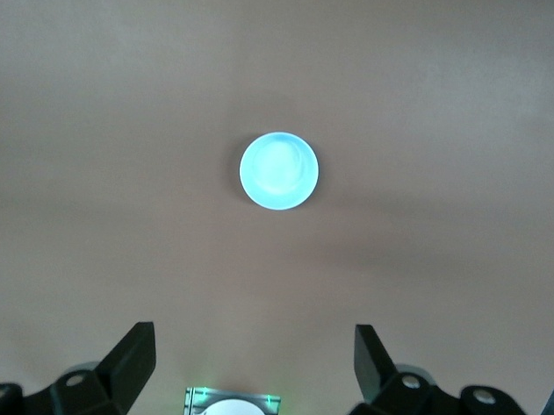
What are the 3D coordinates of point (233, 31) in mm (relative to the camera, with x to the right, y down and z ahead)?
(-63, -260, 499)

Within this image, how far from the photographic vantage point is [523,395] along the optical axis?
710mm

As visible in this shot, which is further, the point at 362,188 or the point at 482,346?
the point at 482,346

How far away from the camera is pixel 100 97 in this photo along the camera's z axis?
522mm

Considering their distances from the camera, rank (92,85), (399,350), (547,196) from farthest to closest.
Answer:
(399,350) → (547,196) → (92,85)

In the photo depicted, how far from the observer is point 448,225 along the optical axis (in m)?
0.595

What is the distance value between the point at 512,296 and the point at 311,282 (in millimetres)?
390

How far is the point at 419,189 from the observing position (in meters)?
0.575

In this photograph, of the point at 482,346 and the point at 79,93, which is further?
the point at 482,346

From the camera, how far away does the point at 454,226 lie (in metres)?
0.596

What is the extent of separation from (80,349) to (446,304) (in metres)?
0.710

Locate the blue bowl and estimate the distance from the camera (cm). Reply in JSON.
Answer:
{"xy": [278, 169], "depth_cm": 55.9}

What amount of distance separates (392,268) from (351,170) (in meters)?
0.200

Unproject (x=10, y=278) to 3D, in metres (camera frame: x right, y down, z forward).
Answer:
(-0.477, 0.127, 0.606)

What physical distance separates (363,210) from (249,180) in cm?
20.1

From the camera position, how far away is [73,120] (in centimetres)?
53.1

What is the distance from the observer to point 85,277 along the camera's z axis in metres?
0.609

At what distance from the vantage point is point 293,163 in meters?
0.555
